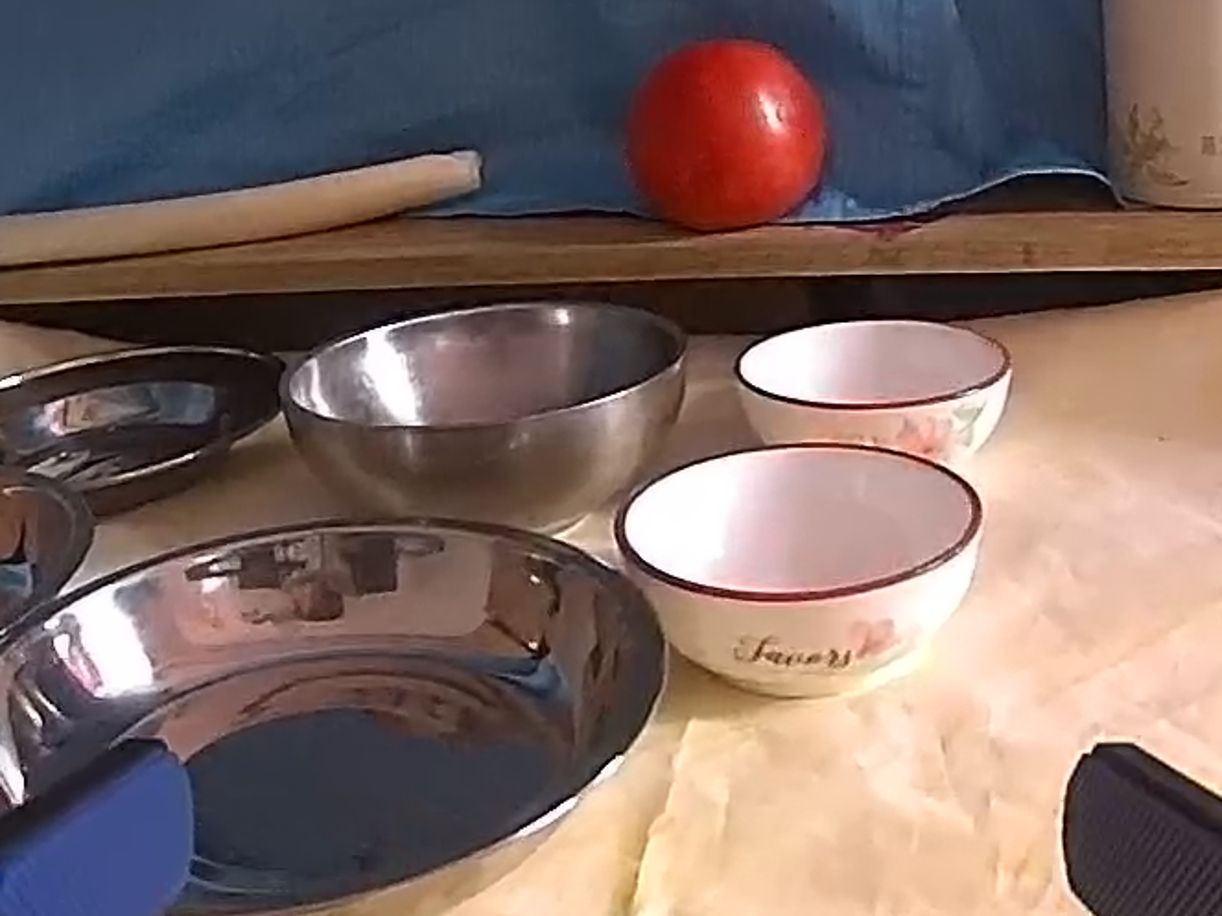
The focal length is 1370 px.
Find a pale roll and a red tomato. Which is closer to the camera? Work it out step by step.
Pale roll: at (207, 214), depth ≈ 53.2 cm
Red tomato: at (727, 135), depth ≈ 46.7 cm
Compare the depths: 46.7 < 53.2
Closer: red tomato
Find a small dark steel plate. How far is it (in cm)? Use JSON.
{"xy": [96, 417], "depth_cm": 51.9}
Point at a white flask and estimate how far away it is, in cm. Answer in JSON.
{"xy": [1187, 61], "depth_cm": 44.7}
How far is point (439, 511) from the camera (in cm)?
37.2
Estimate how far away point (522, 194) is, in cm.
54.7
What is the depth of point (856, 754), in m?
0.287
